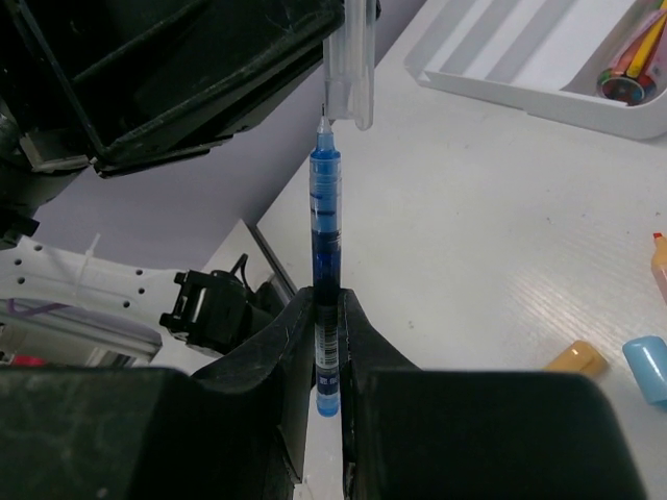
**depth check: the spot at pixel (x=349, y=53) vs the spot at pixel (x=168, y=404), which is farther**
the spot at pixel (x=349, y=53)

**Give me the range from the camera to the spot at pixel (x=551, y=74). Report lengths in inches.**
The depth is 16.5 inches.

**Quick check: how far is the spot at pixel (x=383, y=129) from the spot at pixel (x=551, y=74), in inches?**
Roughly 9.0 inches in a straight line.

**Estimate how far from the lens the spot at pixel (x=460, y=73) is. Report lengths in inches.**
Approximately 20.2 inches.

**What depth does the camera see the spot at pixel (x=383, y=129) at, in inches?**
Around 23.0 inches.

